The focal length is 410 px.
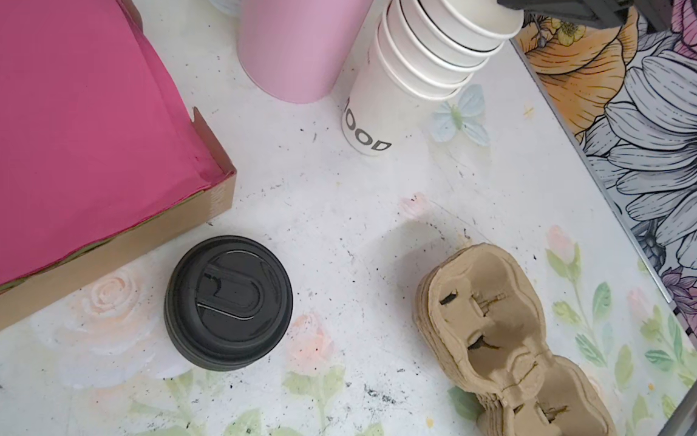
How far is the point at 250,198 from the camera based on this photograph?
0.37m

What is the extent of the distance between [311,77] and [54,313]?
0.28m

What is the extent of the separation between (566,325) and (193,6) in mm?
505

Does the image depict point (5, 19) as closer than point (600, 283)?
Yes

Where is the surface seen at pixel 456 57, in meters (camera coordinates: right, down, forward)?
(0.080, -0.110, 0.308)

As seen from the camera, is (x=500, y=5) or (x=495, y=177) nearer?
(x=500, y=5)

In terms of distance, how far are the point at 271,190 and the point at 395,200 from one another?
0.13 meters

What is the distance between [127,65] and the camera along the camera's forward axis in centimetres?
33.3

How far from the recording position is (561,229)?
0.50m

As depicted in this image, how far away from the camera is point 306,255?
1.217 ft

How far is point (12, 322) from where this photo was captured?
0.913ft

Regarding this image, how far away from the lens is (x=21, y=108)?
0.29 metres

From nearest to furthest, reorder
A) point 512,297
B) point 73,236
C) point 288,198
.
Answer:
point 73,236
point 512,297
point 288,198

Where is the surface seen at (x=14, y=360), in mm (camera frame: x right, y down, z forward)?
(-220, 89, 274)

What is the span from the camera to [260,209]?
1.223 feet

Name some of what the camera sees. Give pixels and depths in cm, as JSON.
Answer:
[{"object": "black lid", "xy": [229, 302], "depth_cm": 29.2}, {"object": "worktop", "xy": [363, 201], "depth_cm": 41.3}, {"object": "cardboard tray", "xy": [67, 282], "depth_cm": 27.9}]

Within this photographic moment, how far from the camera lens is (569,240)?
497 millimetres

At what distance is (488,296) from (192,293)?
0.26 meters
